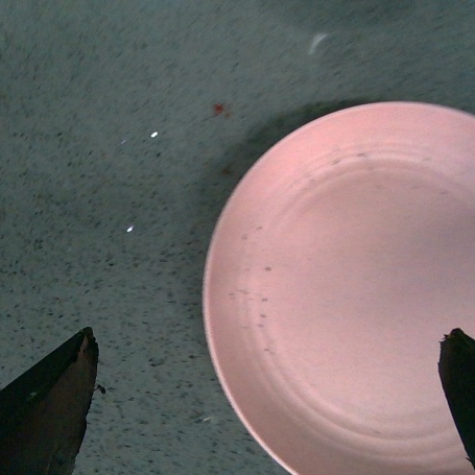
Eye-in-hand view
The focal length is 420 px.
The along-axis distance from the fingertips to the pink plate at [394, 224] works out to 0.16 m.
Seen from the wrist camera, the pink plate is offset from the fingertips by 0.09 m to the right.
